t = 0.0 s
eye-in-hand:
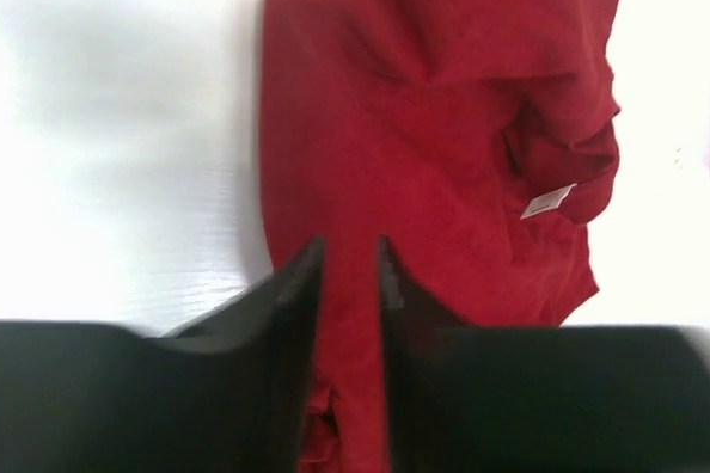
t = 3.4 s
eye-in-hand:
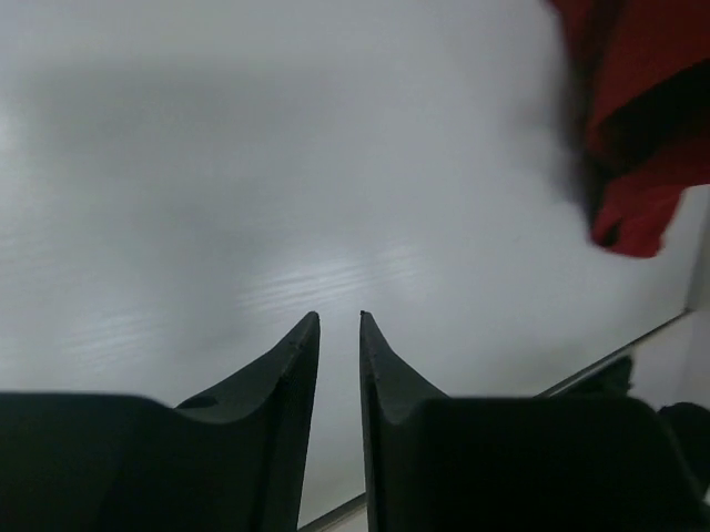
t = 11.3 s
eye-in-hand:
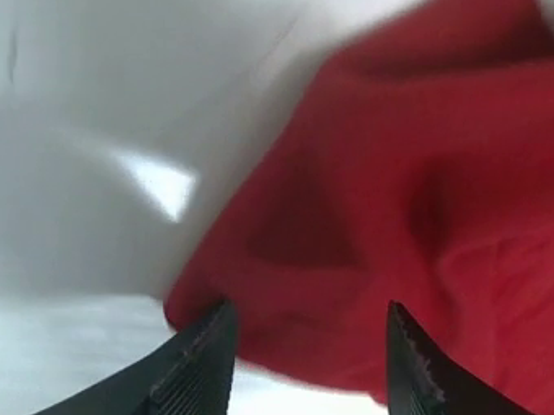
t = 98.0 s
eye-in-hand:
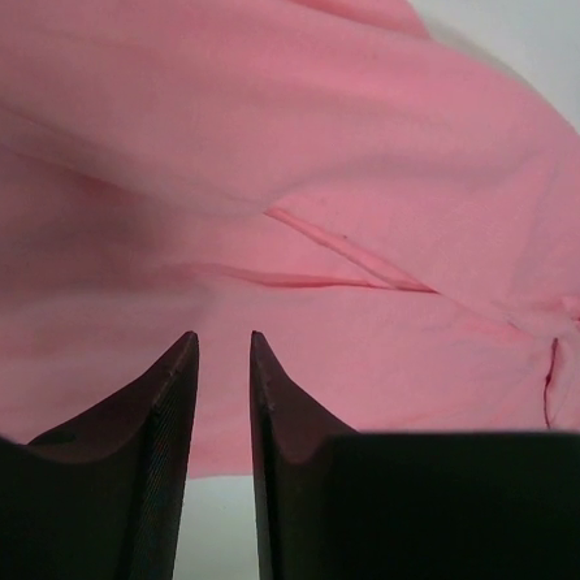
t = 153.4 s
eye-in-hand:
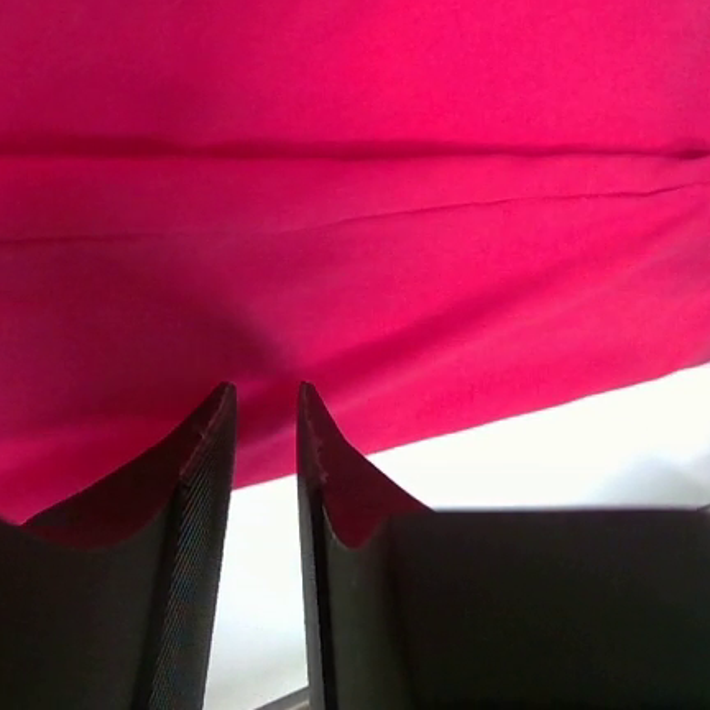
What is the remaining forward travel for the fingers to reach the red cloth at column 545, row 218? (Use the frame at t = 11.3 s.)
2.1 cm
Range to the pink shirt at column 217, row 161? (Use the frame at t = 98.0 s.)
15.0 cm
